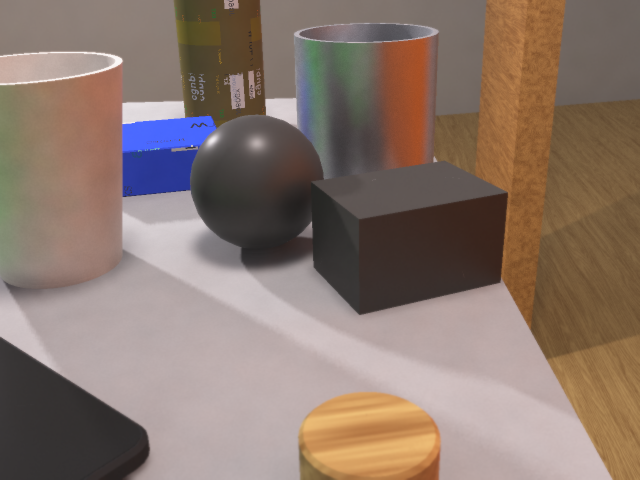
Guess how far the ball near 255,181 is from the lens. Report lengths in cm.
Answer:
about 32.8 centimetres
Distance from the cup near 60,167 to the block near 407,234? Report lengths in cm.
Answer:
about 15.0 centimetres
Say whether the cup near 60,167 is located less than 65 centimetres from the camera that shot this. (yes/no)
Answer:
yes
How far does the camera sit from the block near 407,234? Report lengths in cm.
Answer:
about 29.8 centimetres
From this vantage point, how far off is the mug near 367,95? Report lengths in cm.
Answer:
about 38.4 centimetres
depth from camera for the surface at 293,87
Report lengths in cm.
Answer:
about 383.7 centimetres
Can you tell how far the surface at 618,74 is from the camera? Report lengths in cm.
Answer:
about 424.2 centimetres
am i right that the surface at 435,216 is further from camera than the surface at 29,77
(yes/no)
Answer:
no
